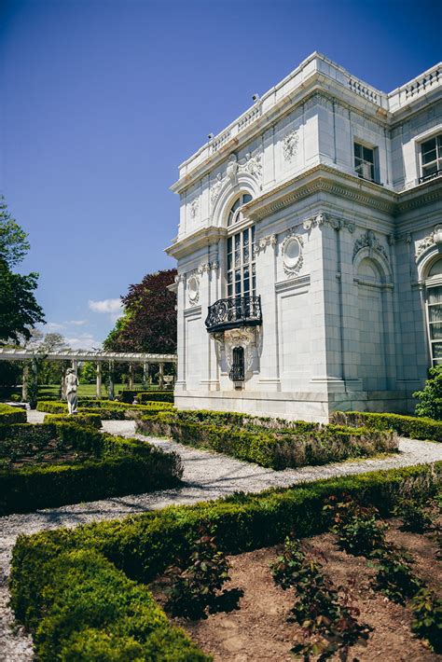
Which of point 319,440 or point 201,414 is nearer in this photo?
point 319,440

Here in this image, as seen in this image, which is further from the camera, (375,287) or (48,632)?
(375,287)

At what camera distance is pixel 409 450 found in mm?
12859

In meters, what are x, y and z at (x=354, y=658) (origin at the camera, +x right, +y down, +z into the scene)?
(1.05, 2.57, 3.32)

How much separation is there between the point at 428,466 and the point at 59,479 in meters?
7.24

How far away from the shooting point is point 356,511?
5906mm

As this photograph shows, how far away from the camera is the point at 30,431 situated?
14.8 metres

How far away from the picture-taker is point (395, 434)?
504 inches

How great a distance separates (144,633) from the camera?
318cm

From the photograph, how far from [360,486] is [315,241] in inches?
527

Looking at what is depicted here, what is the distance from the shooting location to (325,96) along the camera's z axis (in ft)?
64.1

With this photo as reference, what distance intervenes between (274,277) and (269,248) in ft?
5.08

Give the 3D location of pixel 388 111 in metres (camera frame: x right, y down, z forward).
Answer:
(8.51, -11.17, 21.58)

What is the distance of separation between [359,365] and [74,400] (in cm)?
1319

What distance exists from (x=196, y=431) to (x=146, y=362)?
89.2 feet

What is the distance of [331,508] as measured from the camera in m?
6.24

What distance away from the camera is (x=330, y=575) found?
193 inches

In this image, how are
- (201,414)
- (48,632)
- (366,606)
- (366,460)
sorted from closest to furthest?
1. (48,632)
2. (366,606)
3. (366,460)
4. (201,414)

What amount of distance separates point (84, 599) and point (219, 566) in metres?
1.55

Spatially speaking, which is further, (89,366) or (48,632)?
(89,366)

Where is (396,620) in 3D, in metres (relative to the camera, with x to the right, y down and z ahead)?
(1.67, 2.76, 4.04)

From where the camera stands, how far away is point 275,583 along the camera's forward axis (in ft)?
15.5

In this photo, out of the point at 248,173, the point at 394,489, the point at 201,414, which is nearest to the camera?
the point at 394,489
